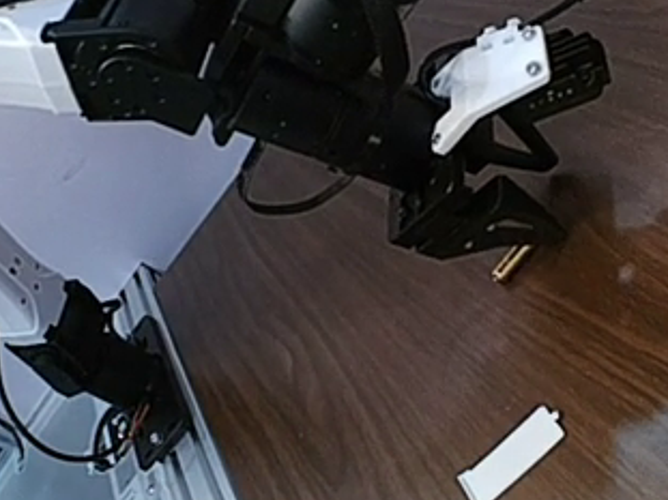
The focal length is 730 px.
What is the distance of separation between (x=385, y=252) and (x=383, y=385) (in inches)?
4.46

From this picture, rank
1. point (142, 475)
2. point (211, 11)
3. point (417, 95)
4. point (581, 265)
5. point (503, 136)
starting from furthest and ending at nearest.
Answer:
point (142, 475) → point (503, 136) → point (581, 265) → point (417, 95) → point (211, 11)

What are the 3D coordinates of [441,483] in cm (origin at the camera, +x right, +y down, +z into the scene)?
(6.1, 13.2, 39.4)

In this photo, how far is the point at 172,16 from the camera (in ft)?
1.037

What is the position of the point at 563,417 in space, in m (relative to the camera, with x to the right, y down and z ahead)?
(0.120, 0.086, 0.359)

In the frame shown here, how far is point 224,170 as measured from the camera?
850 mm

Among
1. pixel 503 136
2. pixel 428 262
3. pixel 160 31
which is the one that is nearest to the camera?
pixel 160 31

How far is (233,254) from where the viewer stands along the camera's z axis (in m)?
0.714

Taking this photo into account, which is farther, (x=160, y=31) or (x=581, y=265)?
(x=581, y=265)

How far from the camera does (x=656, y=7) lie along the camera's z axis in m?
0.455

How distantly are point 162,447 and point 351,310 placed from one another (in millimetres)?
223

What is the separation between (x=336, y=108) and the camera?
35.0 cm

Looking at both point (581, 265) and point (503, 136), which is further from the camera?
point (503, 136)

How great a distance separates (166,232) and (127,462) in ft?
0.990

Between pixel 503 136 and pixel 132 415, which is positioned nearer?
pixel 503 136

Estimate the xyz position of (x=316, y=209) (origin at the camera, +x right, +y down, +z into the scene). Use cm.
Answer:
(-1.5, -3.6, 64.4)

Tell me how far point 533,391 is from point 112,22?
0.286 m

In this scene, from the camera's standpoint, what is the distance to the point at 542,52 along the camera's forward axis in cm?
32.5

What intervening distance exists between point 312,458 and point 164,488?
17.6cm

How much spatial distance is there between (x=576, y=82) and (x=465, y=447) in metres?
0.206

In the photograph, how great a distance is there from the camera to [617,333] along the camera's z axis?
1.187 feet

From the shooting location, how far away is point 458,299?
46.1cm

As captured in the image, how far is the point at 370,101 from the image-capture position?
353mm
